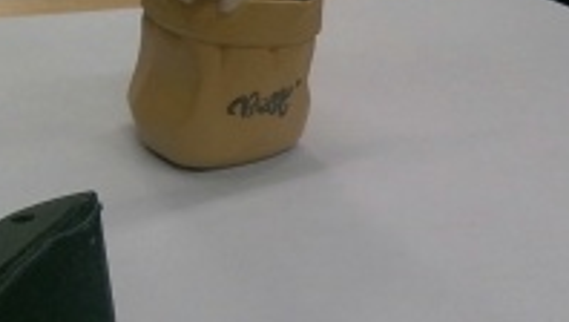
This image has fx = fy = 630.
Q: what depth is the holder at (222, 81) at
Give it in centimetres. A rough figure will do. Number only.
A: 27
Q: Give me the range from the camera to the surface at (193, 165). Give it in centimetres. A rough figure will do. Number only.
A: 28
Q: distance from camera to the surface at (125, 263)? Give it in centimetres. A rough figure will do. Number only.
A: 23
